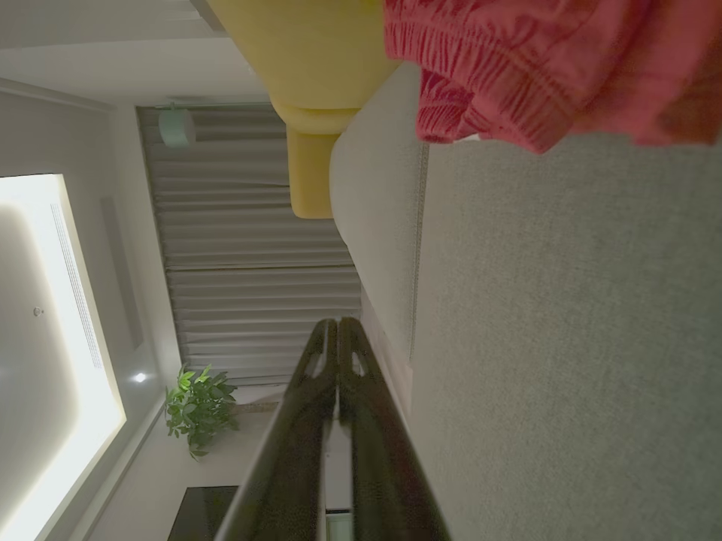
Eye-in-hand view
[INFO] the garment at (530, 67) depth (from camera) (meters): 0.12
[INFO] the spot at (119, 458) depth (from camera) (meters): 2.96
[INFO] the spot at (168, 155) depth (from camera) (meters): 3.43
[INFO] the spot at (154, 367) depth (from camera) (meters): 3.80
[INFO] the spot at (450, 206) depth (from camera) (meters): 0.31
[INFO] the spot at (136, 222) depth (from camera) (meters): 3.42
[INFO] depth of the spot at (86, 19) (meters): 1.46
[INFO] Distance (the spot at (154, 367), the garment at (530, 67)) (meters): 4.48
